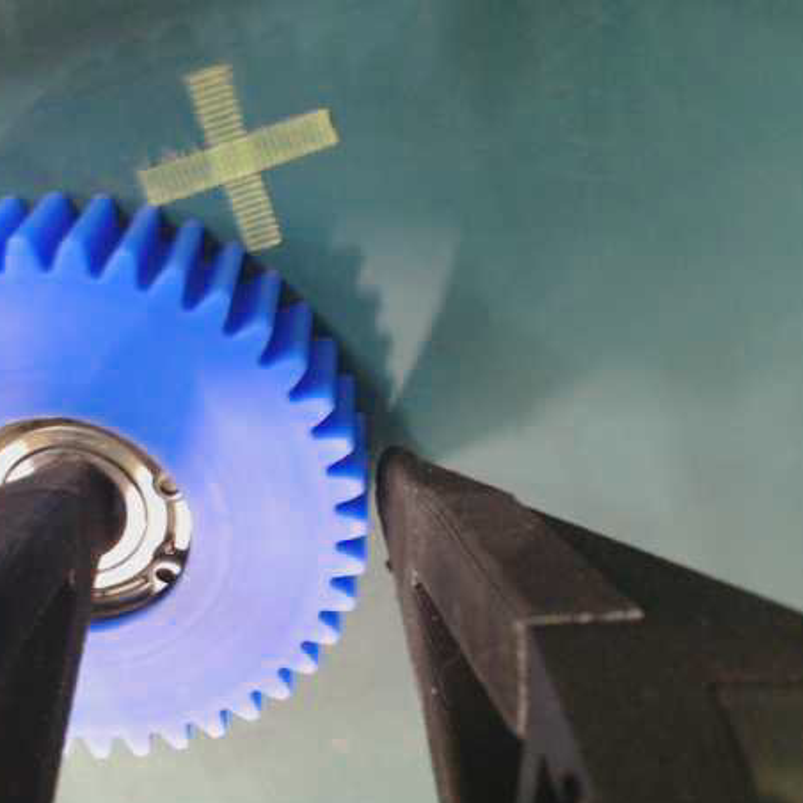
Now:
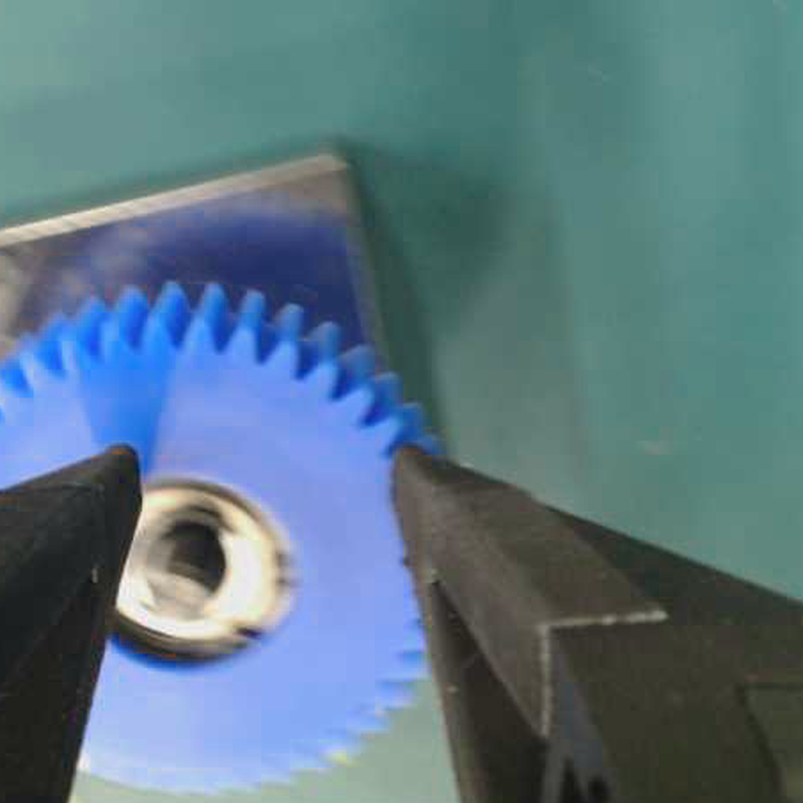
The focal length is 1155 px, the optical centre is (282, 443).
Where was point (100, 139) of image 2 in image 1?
out of view
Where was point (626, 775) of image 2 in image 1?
on the gripper
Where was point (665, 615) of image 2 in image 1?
on the gripper
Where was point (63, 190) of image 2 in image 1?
out of view
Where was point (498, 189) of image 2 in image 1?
out of view
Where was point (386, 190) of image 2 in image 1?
out of view
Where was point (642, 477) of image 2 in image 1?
out of view
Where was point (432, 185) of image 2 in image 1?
out of view
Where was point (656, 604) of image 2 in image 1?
on the gripper
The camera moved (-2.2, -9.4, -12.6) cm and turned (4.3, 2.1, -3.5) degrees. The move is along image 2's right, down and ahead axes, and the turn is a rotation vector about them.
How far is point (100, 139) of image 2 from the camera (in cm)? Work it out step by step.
Match in image 1: out of view, so can't triangulate
Depth by eye ≈ 22.4 cm
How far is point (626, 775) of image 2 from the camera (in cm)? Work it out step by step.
Match in image 1: it moves with the camera, so can't triangulate
Depth by eye ≈ 8.0 cm
